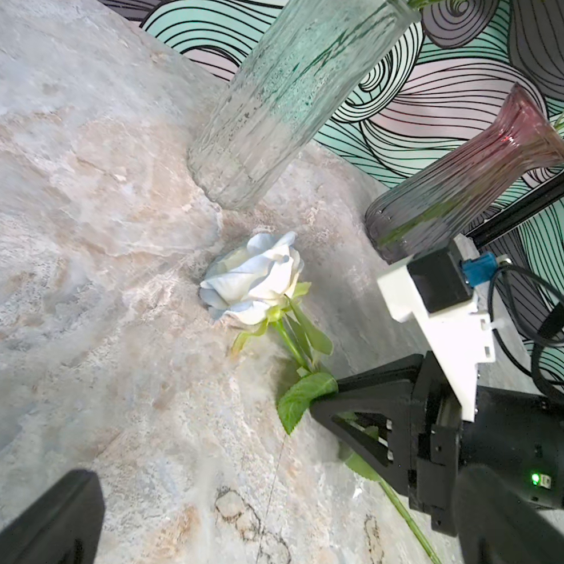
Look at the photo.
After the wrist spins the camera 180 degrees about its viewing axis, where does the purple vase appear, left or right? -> Left
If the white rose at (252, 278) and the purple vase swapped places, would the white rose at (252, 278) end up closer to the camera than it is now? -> No
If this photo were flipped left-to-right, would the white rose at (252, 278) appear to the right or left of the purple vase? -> Right
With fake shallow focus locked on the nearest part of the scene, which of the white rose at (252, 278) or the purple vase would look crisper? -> The white rose
